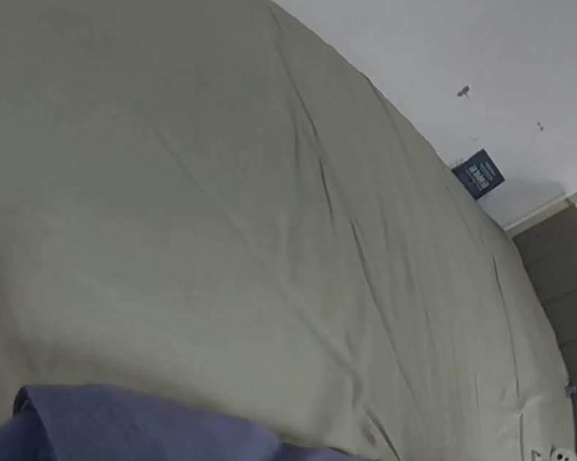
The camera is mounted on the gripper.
Point x=495, y=155 is less than 70 centimetres from camera, true? Answer in JSON.
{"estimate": false}
Estimate the camera's range to point x=307, y=236. Give it in centimetres. Answer in JSON.
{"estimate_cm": 39.1}
Estimate how far from the lens point x=0, y=245 is. Give it in centimetres. Answer in JSON.
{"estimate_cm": 17.9}
Quick one: depth of point x=542, y=284? Give it in centimetres. Answer in JSON.
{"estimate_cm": 127.1}
what depth is point x=534, y=448 at
Give it in centimetres. Answer in JSON.
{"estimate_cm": 67.7}
At what distance from the camera does point x=401, y=293 appear? Give it in centimetres. Answer in JSON.
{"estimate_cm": 48.2}
What depth does the camera see point x=345, y=319 at? Give it in centimetres. Answer in JSON.
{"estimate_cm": 36.5}
